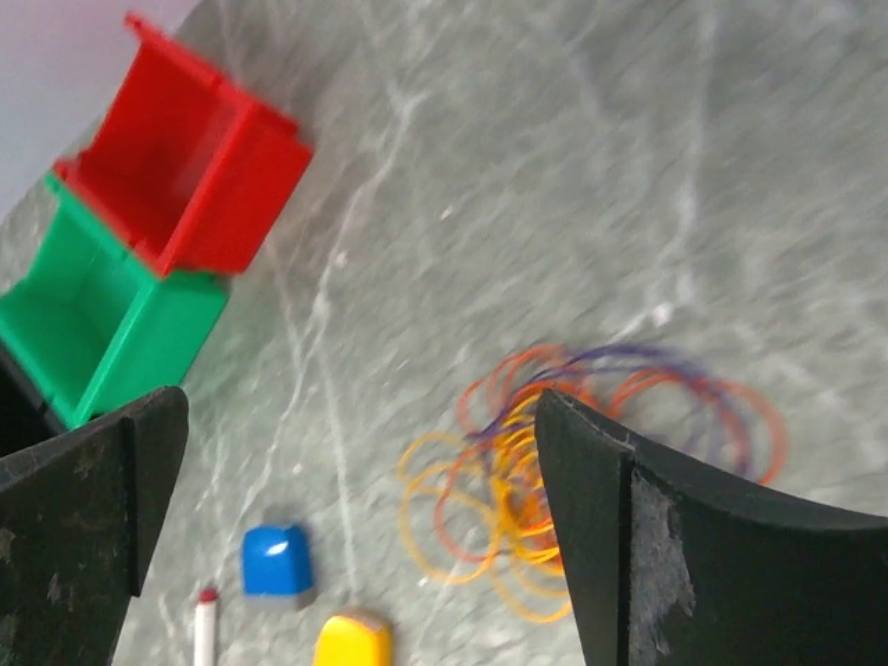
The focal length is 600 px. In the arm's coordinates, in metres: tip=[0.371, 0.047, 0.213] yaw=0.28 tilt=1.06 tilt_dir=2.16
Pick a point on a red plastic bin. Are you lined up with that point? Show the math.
Red plastic bin: pixel (193, 124)
Spot straight below the gripper: (551, 400)
Gap right in the image: about -0.266 m
Gap up in the image: about 0.214 m
Image right, in the arm's axes = (cos(yaw), sin(yaw)) = (cos(0.28), sin(0.28)) = (0.961, 0.276)
Image up, in the arm's axes = (-sin(yaw), cos(yaw)) = (-0.276, 0.961)
Move = gap right * image right + gap up * image up = -0.266 * (0.961, 0.276) + 0.214 * (-0.276, 0.961) = (-0.315, 0.132) m
New position = tip + move = (0.371, 0.047) + (-0.315, 0.132) = (0.056, 0.179) m
Length of the move = sqrt((-0.315)^2 + 0.132^2) = 0.342 m
Lined up (within 0.02 m)? 0.342 >= 0.02, so no
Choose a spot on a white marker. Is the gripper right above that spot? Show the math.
White marker: pixel (206, 604)
Spot straight below the gripper: (551, 400)
Gap right in the image: about -0.241 m
Gap up in the image: about -0.142 m
Image right, in the arm's axes = (cos(yaw), sin(yaw)) = (cos(0.28), sin(0.28)) = (0.961, 0.276)
Image up, in the arm's axes = (-sin(yaw), cos(yaw)) = (-0.276, 0.961)
Move = gap right * image right + gap up * image up = -0.241 * (0.961, 0.276) + (-0.142) * (-0.276, 0.961) = (-0.192, -0.203) m
New position = tip + move = (0.371, 0.047) + (-0.192, -0.203) = (0.179, -0.156) m
Length of the move = sqrt((-0.192)^2 + (-0.203)^2) = 0.279 m
Lined up (within 0.02 m)? 0.279 >= 0.02, so no
